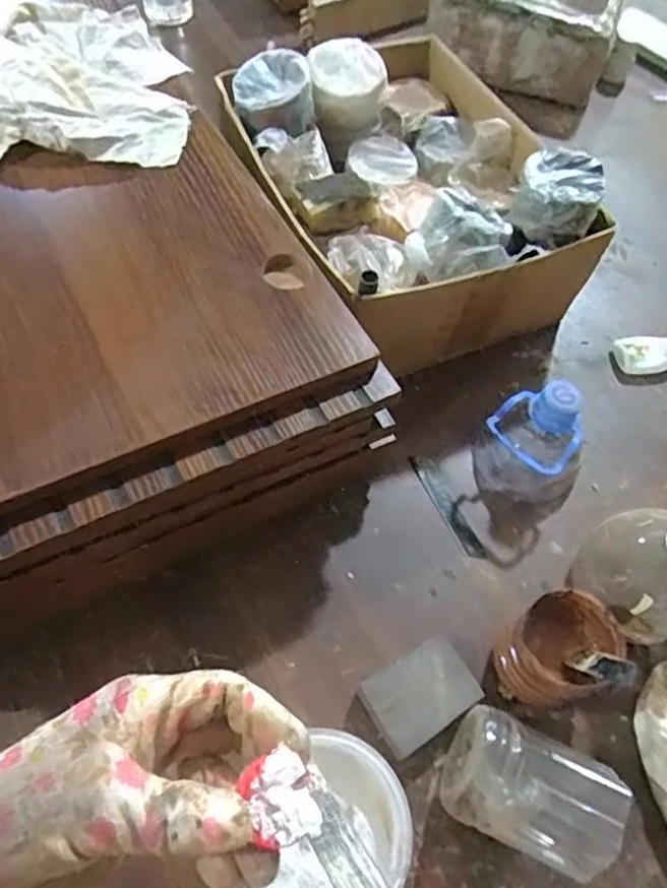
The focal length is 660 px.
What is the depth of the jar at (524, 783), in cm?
40.8
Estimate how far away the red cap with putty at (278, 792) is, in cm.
25.7
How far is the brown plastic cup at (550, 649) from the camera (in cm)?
44.9
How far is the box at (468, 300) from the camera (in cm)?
62.1
